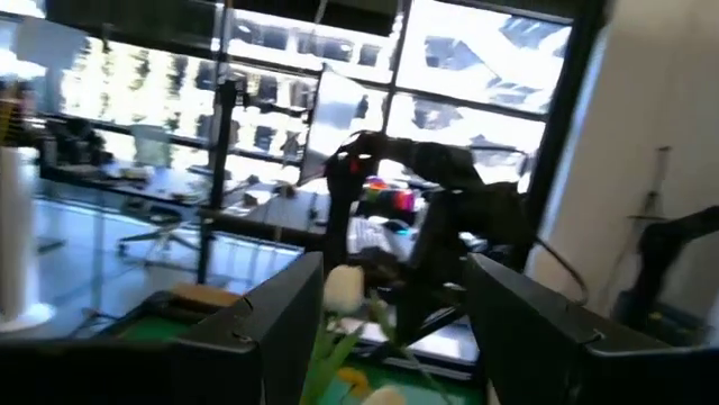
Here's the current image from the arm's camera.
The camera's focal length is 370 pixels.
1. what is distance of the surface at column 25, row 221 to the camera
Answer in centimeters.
182.3 cm
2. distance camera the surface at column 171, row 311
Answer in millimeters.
797 mm
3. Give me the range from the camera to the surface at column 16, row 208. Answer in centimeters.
177.1 cm
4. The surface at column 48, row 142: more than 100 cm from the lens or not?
yes
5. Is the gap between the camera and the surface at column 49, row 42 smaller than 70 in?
no
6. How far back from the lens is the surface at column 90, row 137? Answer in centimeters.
239.9 cm
